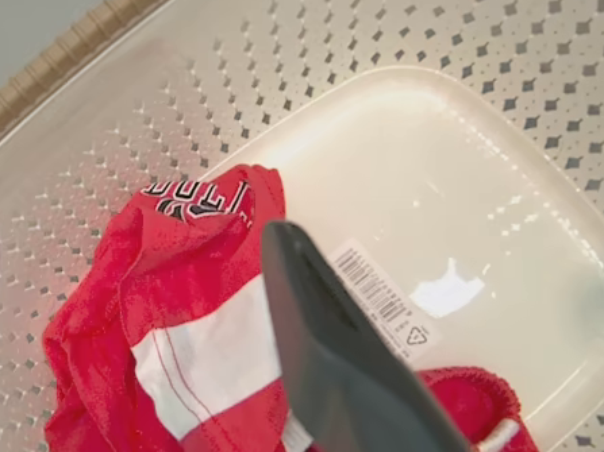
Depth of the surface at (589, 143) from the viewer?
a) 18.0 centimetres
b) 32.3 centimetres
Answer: b)
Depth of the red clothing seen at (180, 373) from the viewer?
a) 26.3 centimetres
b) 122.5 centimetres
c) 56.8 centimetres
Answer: a)
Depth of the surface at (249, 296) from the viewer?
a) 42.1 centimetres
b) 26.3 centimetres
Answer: b)
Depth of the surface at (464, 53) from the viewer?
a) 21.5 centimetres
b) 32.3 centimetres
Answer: b)
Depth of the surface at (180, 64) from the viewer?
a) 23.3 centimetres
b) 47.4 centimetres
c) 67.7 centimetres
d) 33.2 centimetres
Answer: a)
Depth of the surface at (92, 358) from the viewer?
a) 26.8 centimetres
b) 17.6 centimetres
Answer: a)
